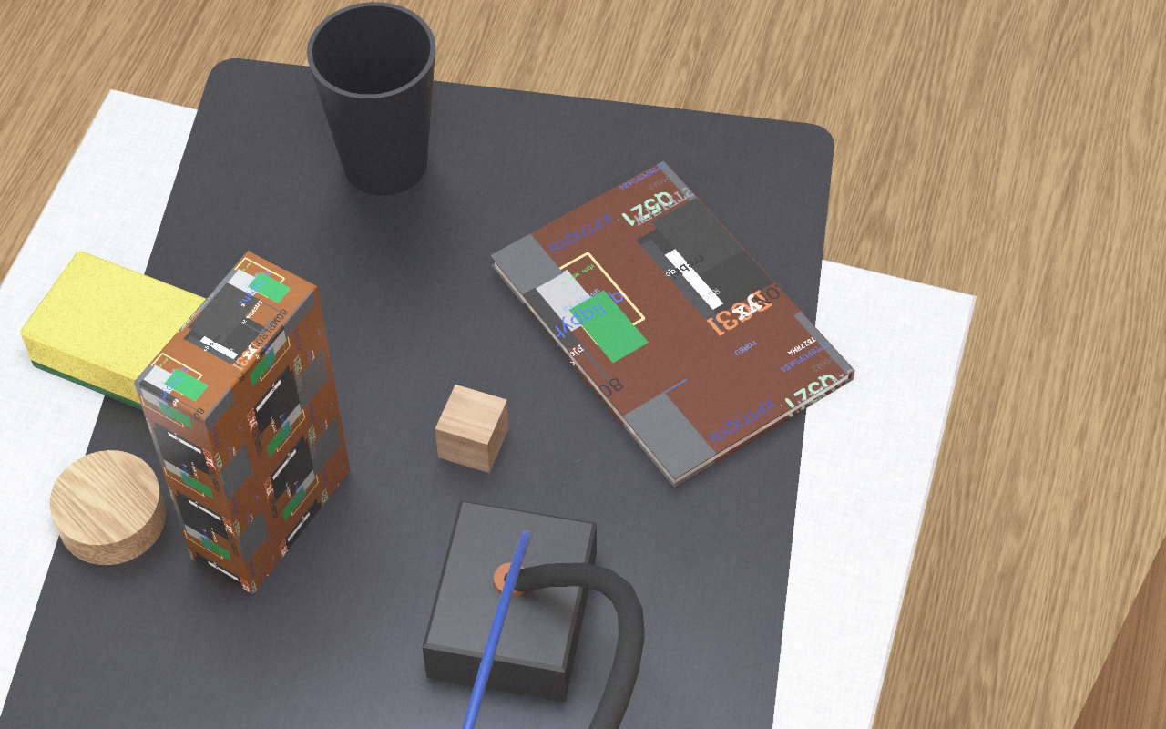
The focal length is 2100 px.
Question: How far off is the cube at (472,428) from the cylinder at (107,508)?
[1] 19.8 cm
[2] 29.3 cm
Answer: [1]

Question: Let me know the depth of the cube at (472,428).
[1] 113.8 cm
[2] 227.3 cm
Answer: [1]

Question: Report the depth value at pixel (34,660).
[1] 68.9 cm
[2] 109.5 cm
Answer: [2]

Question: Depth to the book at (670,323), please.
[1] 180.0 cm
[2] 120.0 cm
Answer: [2]

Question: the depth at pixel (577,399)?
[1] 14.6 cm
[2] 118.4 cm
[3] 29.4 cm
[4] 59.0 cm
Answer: [2]

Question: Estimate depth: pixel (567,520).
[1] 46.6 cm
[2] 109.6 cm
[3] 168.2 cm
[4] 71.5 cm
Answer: [2]

